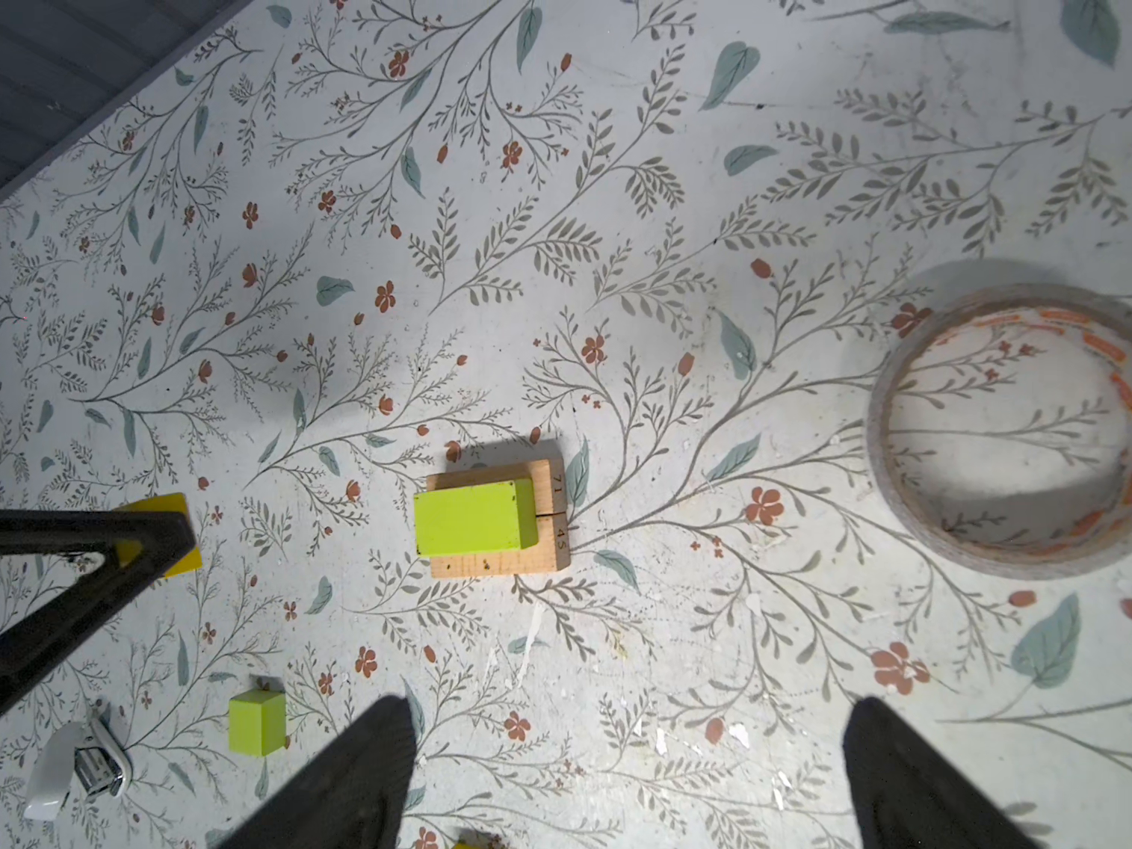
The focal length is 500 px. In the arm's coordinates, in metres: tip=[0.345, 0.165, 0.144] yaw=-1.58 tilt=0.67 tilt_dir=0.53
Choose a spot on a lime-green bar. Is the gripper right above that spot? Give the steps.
Lime-green bar: pixel (474, 518)
Going straight down, the gripper lands at: (742, 591)
Offset right in the image ≈ -0.117 m
Offset up in the image ≈ 0.029 m
Image right, in the arm's axes = (cos(yaw), sin(yaw)) = (cos(-1.58), sin(-1.58)) = (-0.009, -1.000)
Image up, in the arm's axes = (-sin(yaw), cos(yaw)) = (1.000, -0.009)
Move = offset right · image right + offset up · image up = -0.117 · (-0.009, -1.000) + 0.029 · (1.000, -0.009) = (0.030, 0.117) m
Goal = tip + move = (0.345, 0.165) + (0.030, 0.117) = (0.375, 0.282) m
Distance to move = √(0.030² + 0.117²) = 0.121 m
Lined up (within 0.02 m)? 0.121 ≥ 0.02, so no
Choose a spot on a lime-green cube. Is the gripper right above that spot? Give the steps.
Lime-green cube: pixel (260, 708)
Going straight down, the gripper lands at: (742, 591)
Offset right in the image ≈ -0.287 m
Offset up in the image ≈ -0.080 m
Image right, in the arm's axes = (cos(yaw), sin(yaw)) = (cos(-1.58), sin(-1.58)) = (-0.009, -1.000)
Image up, in the arm's axes = (-sin(yaw), cos(yaw)) = (1.000, -0.009)
Move = offset right · image right + offset up · image up = -0.287 · (-0.009, -1.000) + (-0.080) · (1.000, -0.009) = (-0.077, 0.288) m
Goal = tip + move = (0.345, 0.165) + (-0.077, 0.288) = (0.268, 0.453) m
Distance to move = √((-0.077)² + 0.288²) = 0.298 m
Lined up (within 0.02 m)? 0.298 ≥ 0.02, so no
